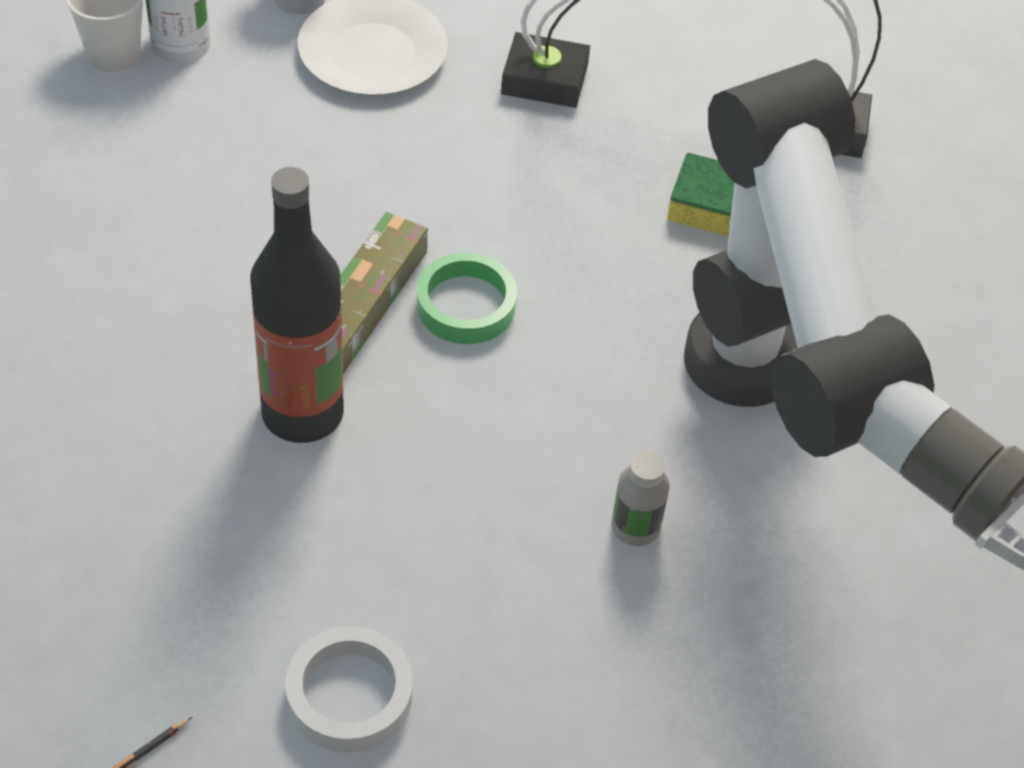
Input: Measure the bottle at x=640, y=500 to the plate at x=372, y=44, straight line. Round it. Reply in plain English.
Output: From the bottle at x=640, y=500 to the plate at x=372, y=44 it is 2 feet.
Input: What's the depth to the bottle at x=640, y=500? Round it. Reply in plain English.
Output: The range from the camera to the bottle at x=640, y=500 is 5 feet.
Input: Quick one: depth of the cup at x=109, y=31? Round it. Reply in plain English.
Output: The photo places the cup at x=109, y=31 at a depth of 6 feet.
